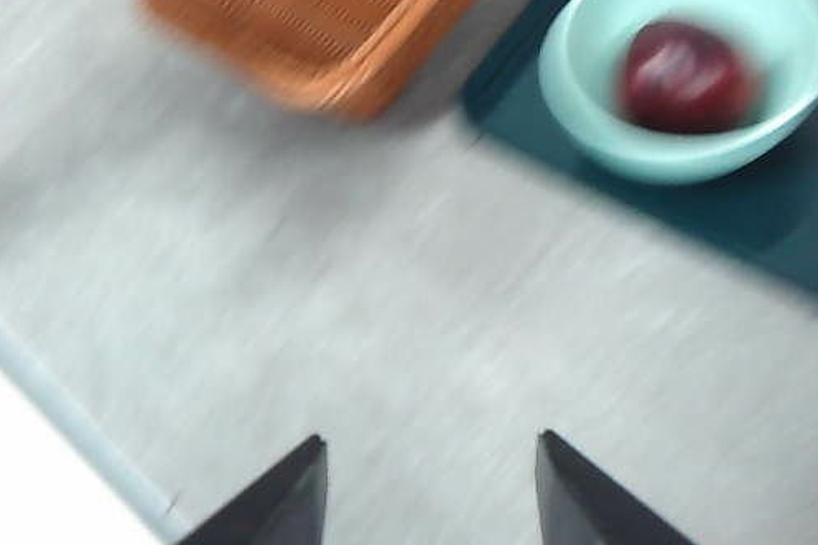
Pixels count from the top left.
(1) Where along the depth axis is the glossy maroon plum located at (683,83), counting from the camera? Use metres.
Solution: Estimated at 0.324 metres.
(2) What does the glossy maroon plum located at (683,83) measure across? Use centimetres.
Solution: 5.8 centimetres wide.
